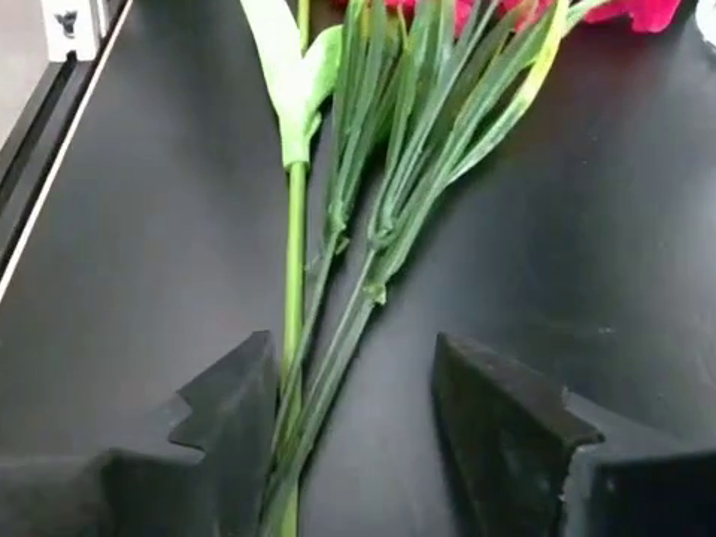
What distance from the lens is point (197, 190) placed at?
0.143 meters

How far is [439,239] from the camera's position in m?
0.138

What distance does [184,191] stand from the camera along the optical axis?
0.468 feet

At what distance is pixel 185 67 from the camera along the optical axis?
0.181 m

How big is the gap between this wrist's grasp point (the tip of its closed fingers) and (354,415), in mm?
15

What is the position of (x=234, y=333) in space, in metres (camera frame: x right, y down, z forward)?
(-0.030, 0.016, 0.116)

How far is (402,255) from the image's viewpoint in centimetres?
11.9

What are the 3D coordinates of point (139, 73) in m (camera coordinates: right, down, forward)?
(-0.085, -0.076, 0.182)

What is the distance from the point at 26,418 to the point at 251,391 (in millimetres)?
70

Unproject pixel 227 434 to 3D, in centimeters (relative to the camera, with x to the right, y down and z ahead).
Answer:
(-1.7, 2.2, 6.3)

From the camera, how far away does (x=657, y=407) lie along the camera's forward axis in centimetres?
11.2

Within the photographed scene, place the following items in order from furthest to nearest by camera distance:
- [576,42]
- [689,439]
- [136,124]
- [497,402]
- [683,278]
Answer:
[576,42] > [136,124] > [683,278] > [689,439] > [497,402]

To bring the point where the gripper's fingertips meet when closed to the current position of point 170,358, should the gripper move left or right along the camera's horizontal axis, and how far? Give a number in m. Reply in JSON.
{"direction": "left", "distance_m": 0.047}

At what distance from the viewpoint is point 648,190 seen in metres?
0.148

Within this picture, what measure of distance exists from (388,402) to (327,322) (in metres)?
0.023

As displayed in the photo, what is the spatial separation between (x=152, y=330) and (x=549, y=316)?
9.9 cm

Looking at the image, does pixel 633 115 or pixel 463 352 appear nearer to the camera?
pixel 463 352

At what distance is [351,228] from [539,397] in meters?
0.069

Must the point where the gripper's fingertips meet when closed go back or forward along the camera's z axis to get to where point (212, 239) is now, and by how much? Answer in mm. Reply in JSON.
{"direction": "forward", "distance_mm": 22}

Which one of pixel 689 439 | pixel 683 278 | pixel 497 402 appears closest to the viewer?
pixel 497 402

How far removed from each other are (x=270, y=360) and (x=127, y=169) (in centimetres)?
9.5

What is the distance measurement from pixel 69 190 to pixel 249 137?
6.1 cm

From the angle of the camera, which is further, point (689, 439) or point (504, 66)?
point (504, 66)

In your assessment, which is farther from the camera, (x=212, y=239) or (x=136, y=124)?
(x=136, y=124)

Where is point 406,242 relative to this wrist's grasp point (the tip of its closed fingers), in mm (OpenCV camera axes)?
(9, -25, 9)

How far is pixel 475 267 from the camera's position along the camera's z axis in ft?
0.435

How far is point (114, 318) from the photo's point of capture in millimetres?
121
